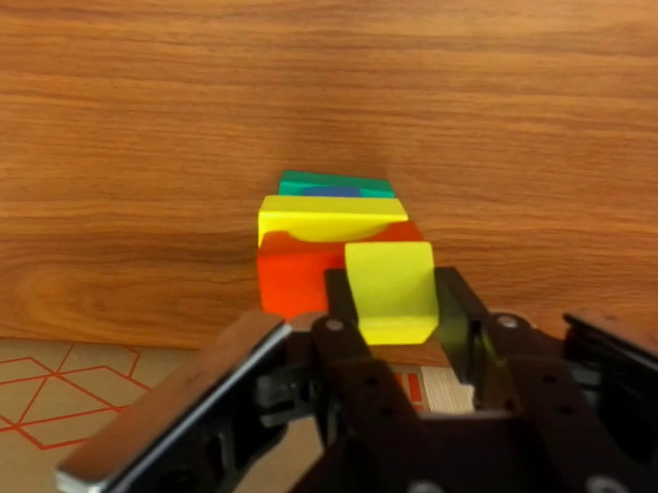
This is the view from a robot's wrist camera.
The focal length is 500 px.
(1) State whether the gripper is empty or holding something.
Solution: Holding something
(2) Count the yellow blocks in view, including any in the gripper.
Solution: Two yellow blocks
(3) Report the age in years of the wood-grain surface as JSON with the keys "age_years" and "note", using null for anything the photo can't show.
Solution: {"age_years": null, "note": "The age of the wood-grain surface can't be told from the photo."}
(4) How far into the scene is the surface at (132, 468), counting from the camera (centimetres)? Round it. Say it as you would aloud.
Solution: Eight centimetres.
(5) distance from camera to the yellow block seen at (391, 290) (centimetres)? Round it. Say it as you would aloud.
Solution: Seventeen centimetres.
